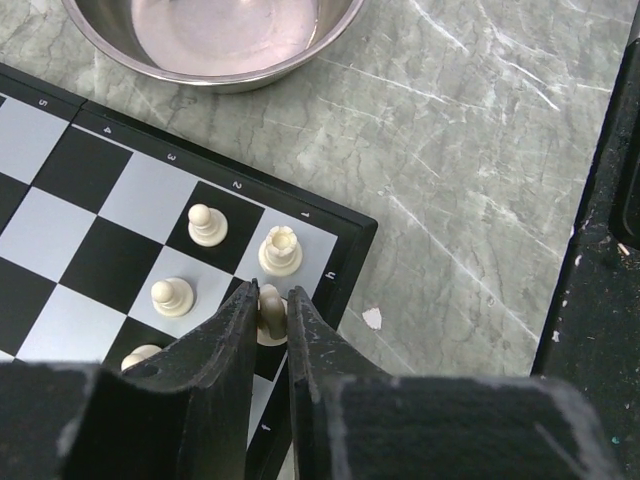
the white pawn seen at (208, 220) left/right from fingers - 2.7 centimeters to the left
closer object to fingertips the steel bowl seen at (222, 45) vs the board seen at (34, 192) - The board
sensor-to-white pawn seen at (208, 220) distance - 17.1 centimeters
